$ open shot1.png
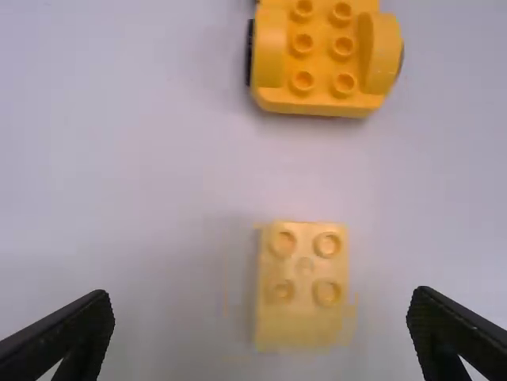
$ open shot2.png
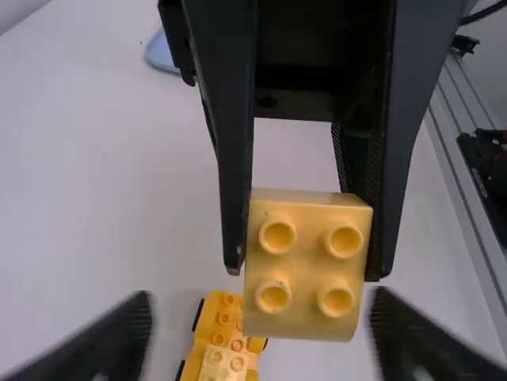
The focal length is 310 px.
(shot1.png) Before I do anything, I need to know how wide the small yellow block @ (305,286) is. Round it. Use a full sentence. The real-world width of the small yellow block @ (305,286) is close to 0.03 m.
